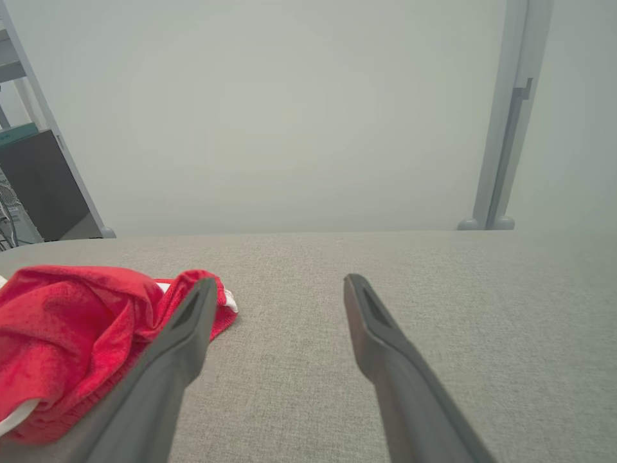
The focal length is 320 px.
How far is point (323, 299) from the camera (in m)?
0.309
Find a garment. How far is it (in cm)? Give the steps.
Position in the image: (60, 335)
Edge pixels: (15, 273), (97, 401)
Size in pixels = √((97 − 15)² + (401 − 273)²) = 152 px
Physical size ≈ 10.5 cm
Distance = focal length × physical size / size in pixels = 320 × 10.5 / 152 = 22.1 cm
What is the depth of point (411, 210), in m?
0.662
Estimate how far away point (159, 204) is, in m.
0.792
